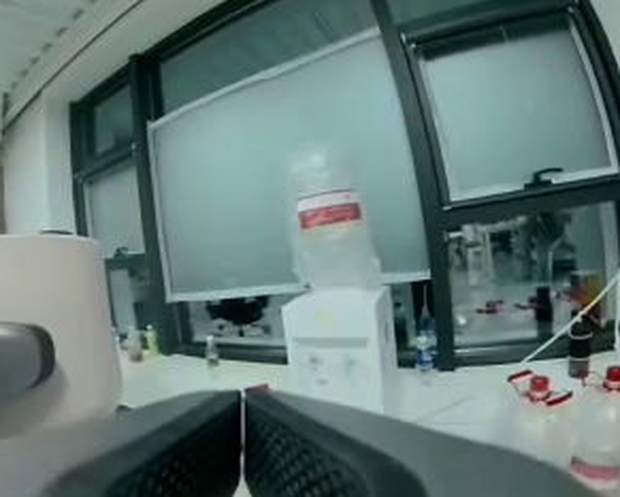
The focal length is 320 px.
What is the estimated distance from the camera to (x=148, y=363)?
1.794 meters

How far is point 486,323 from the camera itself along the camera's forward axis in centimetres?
143.6

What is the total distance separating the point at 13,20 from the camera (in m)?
1.312

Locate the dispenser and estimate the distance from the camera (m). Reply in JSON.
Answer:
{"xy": [337, 331], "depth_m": 0.943}

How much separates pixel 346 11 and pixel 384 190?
0.988 m

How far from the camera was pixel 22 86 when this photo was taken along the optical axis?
192.3cm

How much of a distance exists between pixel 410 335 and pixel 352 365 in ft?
2.377

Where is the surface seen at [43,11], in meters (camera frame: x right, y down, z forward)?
(-1.729, -1.642, 1.388)

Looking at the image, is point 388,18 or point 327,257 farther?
point 388,18

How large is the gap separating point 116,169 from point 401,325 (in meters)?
2.195

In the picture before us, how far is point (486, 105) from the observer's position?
1287mm

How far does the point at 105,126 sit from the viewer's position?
2.200 metres

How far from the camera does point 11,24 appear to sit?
1336 millimetres

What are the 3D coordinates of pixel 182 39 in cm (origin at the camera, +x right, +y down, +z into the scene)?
(-80.2, -141.0, 179.0)

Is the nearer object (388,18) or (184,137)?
(388,18)

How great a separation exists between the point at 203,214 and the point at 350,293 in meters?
1.176

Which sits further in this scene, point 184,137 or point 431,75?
point 184,137

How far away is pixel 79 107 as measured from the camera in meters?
2.218
